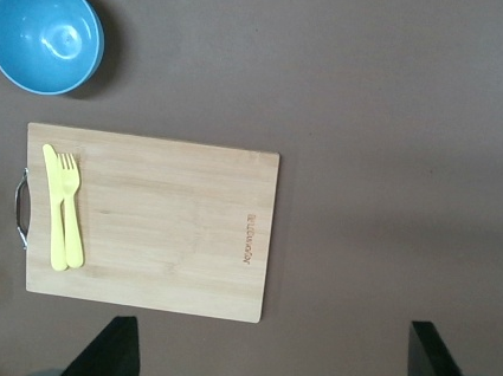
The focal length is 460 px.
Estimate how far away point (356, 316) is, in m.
0.644
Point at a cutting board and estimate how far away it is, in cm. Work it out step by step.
Pixel: (176, 214)
Edge pixels: (31, 207), (269, 238)
Span in the image = sqrt((269 - 31)^2 + (238 - 207)^2) = 240 px
Real span: about 32.5 cm
Distance from the camera = focal length * real span / span in the image = 460 * 32.5 / 240 = 62.3 cm
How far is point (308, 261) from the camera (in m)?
0.630
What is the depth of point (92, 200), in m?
0.609
